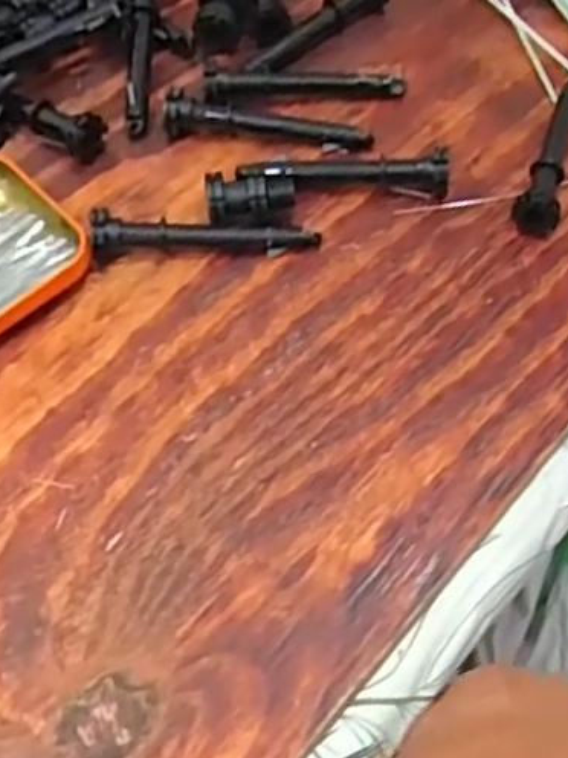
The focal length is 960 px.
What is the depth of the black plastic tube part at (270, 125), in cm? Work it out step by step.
Opposite edges: (164, 121), (372, 134)
Physical size ≈ 9.5 cm
Size in pixels = sqrt((372 - 164)^2 + (134 - 121)^2) = 208 px
Depth = focal length * physical size / size in pixels = 960 * 9.5 / 208 = 43.8 cm
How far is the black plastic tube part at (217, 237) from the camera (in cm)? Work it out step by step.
Opposite edges: (89, 234), (322, 234)
Physical size ≈ 9.7 cm
Size in pixels = 322 - 89 = 233 px
Depth = focal length * physical size / size in pixels = 960 * 9.7 / 233 = 40.0 cm
